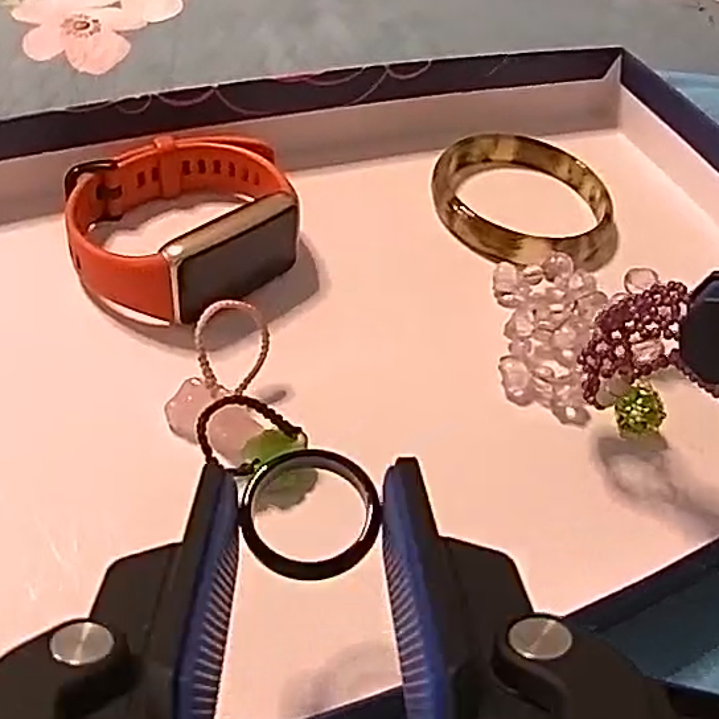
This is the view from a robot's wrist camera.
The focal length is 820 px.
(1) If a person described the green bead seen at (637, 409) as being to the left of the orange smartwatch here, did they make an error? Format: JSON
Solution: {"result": "yes"}
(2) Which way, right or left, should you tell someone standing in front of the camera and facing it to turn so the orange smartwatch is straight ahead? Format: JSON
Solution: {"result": "right"}
